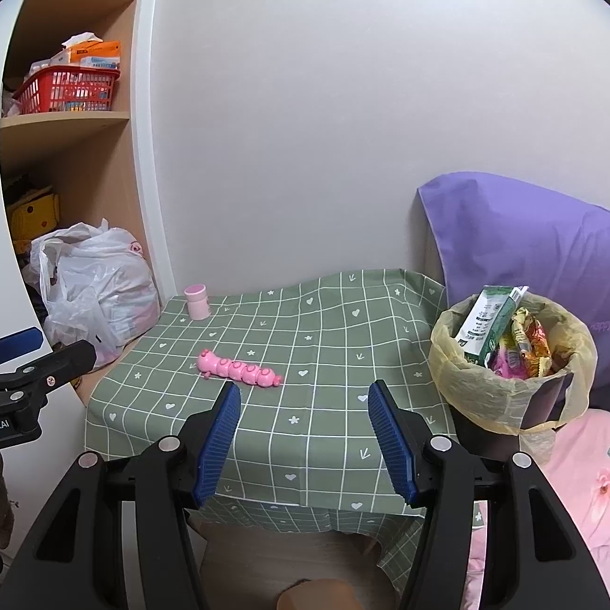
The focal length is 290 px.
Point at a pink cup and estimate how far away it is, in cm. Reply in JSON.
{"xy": [197, 301], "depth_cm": 60.0}
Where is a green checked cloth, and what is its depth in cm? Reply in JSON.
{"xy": [304, 467], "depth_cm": 33.9}
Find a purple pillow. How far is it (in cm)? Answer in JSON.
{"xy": [505, 232], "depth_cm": 42.9}
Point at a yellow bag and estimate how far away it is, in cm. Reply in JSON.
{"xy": [491, 401], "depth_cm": 25.7}
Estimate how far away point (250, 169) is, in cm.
54.8
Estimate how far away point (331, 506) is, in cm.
35.4
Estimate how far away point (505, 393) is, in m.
0.246
